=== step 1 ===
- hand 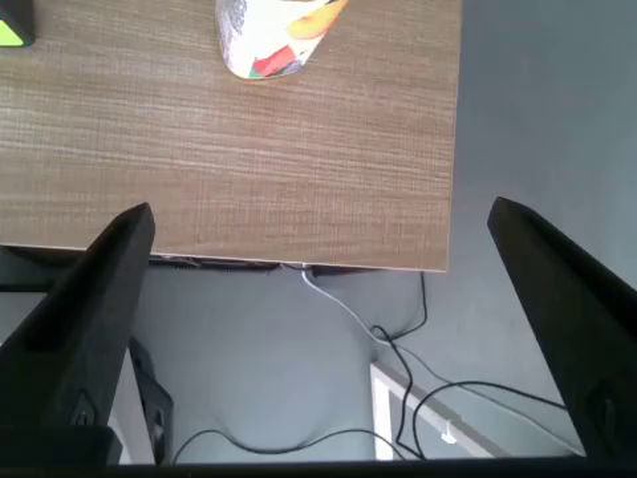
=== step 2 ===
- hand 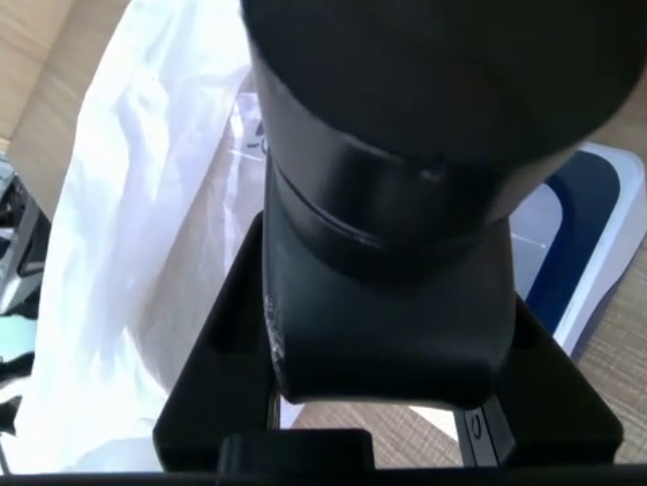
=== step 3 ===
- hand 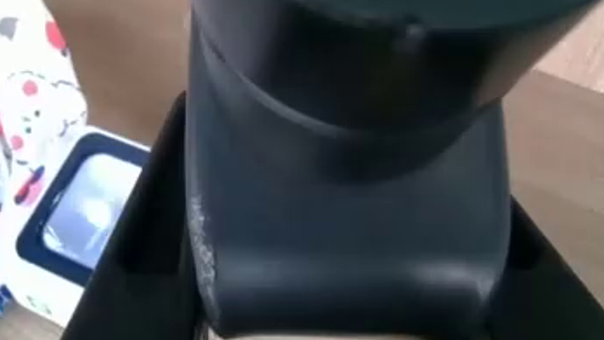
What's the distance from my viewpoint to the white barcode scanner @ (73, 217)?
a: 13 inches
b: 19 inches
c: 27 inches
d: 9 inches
a
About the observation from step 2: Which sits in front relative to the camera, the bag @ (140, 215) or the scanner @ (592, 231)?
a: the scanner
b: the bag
a
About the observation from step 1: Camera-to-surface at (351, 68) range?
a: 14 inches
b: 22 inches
a
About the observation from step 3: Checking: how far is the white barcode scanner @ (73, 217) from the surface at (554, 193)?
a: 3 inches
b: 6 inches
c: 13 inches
c
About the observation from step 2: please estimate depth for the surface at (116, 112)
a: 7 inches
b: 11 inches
b
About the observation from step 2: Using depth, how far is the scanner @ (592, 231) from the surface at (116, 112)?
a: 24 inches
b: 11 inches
b
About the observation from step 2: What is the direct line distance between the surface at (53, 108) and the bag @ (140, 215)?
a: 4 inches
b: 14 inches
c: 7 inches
b
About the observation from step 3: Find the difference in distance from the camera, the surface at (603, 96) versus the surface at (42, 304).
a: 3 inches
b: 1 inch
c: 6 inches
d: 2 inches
c
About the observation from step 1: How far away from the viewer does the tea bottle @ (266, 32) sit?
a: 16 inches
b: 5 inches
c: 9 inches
c
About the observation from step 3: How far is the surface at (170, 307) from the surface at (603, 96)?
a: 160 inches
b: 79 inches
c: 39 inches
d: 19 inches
d
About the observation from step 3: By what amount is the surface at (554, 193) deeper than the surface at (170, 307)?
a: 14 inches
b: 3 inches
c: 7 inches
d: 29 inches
a
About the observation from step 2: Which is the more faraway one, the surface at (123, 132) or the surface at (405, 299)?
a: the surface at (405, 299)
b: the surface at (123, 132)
b
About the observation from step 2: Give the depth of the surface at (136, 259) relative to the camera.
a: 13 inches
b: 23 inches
a
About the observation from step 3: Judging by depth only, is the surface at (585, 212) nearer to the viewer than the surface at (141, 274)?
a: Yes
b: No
b
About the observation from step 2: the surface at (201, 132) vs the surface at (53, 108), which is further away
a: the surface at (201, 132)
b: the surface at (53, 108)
b
